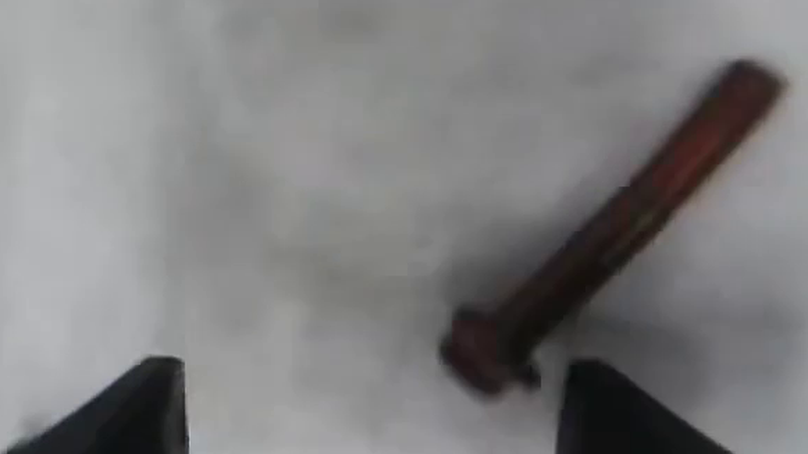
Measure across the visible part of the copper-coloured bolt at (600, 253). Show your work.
Real size ≈ 7.4 cm
Edge pixels: (461, 379), (782, 89)
Size in the image = sqrt((782 - 461)^2 + (379 - 89)^2) = 433 px
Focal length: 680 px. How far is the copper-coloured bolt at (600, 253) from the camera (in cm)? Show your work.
Depth = focal length * real size / size in the image = 680 * 7.4 / 433 = 11.6 cm
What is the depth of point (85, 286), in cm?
15.3
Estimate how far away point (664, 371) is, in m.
0.126
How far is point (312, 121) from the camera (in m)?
0.133
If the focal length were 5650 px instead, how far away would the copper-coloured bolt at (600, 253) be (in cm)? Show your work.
Depth = focal length * real size / size in the image = 5650 * 7.4 / 433 = 96.6 cm
